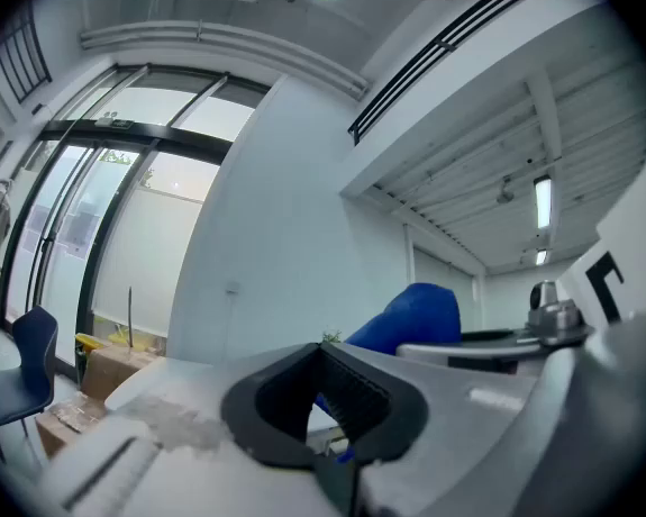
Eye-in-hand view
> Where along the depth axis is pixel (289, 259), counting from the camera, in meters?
Estimated at 1.341 m.
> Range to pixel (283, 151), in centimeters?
Close to 154.0 cm.
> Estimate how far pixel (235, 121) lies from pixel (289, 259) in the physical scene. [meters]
Roughly 2.035 m in a straight line.
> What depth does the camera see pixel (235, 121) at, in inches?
About 66.8 in from the camera.
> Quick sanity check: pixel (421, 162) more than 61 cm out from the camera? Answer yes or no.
yes
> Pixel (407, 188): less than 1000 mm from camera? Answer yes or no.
no
